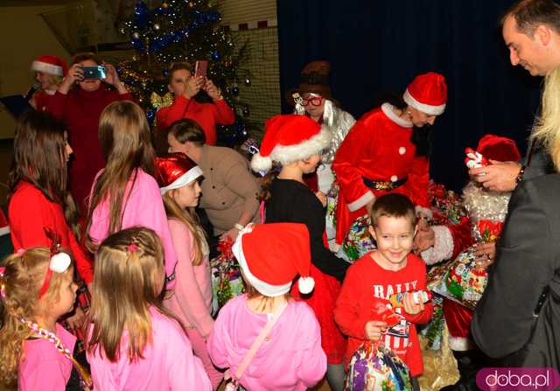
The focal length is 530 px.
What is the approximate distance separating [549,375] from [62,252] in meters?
1.92

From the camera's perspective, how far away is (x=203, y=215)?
432cm

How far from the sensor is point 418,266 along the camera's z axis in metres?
2.67

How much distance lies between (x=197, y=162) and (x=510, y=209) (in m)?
2.68

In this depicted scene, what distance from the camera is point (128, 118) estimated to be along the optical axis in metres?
2.72

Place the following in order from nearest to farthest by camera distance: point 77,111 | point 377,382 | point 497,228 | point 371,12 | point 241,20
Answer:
1. point 377,382
2. point 497,228
3. point 77,111
4. point 371,12
5. point 241,20

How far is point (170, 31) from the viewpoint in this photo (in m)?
6.46

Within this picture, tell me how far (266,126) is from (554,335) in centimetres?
195

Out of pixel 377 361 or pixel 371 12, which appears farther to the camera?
pixel 371 12

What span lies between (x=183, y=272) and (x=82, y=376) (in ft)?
2.16

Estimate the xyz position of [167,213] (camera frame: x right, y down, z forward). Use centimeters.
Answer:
(-60, 10, 280)

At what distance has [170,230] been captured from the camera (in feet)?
8.93

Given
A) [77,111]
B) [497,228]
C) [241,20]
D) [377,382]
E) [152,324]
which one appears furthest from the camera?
[241,20]

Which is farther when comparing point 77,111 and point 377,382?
point 77,111

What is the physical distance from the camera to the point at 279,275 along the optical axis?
215 centimetres

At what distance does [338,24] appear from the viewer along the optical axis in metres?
5.52

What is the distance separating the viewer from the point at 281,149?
9.49ft

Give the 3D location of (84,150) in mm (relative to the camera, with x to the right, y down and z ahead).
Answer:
(-1536, -357, 4137)

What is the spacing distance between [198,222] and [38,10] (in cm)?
1265

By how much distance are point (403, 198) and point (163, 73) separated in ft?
15.2

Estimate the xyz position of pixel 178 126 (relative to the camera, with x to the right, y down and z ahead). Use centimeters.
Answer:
(-74, -50, 384)

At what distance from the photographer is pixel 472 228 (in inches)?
119

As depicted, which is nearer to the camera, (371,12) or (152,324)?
(152,324)
